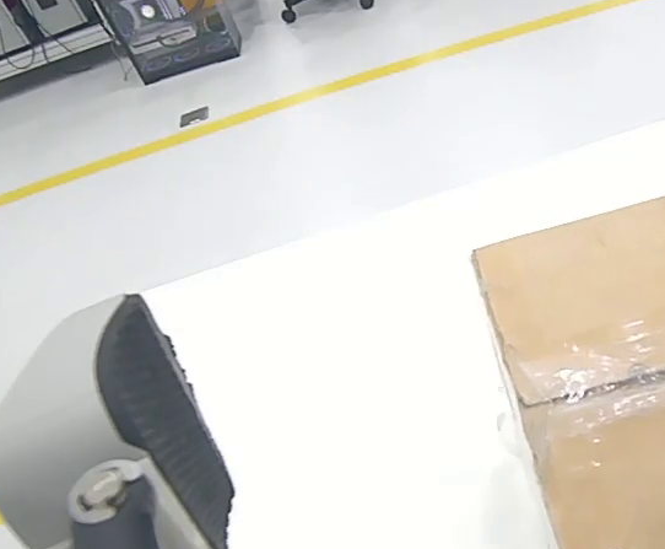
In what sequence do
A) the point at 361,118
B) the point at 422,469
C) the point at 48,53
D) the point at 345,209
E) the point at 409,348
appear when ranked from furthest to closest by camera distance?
the point at 48,53, the point at 361,118, the point at 345,209, the point at 409,348, the point at 422,469

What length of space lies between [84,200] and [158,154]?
0.318m

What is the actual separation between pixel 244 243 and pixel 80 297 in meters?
0.513

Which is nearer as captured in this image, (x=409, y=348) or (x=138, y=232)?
(x=409, y=348)

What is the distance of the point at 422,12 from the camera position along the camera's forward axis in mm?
2710

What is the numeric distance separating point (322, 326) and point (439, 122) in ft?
5.153

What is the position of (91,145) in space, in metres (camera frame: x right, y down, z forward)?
(-0.973, -0.523, 2.658)

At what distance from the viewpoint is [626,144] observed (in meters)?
0.617

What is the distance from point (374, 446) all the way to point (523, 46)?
214.5 centimetres

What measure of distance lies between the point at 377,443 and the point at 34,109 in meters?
3.170

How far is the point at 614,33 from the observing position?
2.091 metres

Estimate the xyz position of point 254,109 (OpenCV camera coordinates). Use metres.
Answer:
(-0.297, -0.644, 2.452)

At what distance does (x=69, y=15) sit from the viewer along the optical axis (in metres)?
3.185

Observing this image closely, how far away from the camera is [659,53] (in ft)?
6.247

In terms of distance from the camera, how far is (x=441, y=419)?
46.2cm

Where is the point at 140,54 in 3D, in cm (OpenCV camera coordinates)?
(-85.2, -98.7, 290.6)

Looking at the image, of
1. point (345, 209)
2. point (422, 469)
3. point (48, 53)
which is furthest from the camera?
point (48, 53)

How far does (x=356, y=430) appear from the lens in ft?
1.587

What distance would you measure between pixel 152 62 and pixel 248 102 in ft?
2.220

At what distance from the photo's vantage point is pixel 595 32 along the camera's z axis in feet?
7.026

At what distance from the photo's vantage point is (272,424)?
1.709 feet

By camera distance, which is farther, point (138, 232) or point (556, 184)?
point (138, 232)

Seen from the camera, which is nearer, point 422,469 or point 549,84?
point 422,469
